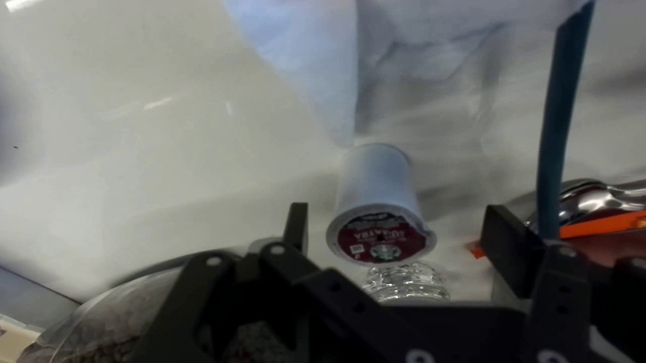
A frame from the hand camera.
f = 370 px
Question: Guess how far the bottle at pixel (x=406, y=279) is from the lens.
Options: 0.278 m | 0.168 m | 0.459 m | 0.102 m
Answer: 0.278 m

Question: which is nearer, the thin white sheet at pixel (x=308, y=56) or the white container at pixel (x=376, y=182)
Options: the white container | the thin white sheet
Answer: the thin white sheet

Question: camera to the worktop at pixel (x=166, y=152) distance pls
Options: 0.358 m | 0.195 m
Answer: 0.195 m

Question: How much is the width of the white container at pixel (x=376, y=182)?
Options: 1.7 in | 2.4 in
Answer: 1.7 in

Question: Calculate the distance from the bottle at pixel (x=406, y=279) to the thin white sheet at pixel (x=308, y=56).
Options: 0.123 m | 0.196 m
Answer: 0.196 m

